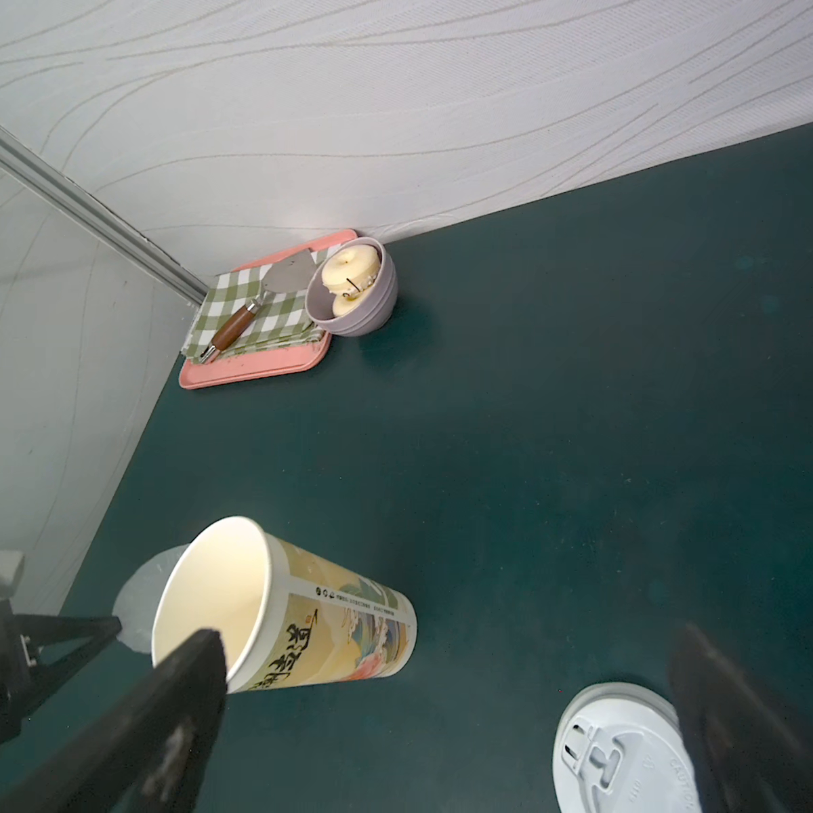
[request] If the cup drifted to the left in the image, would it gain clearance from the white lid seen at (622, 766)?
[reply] Yes.
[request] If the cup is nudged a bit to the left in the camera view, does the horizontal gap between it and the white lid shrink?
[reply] No.
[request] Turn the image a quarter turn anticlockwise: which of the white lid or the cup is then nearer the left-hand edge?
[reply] The cup.
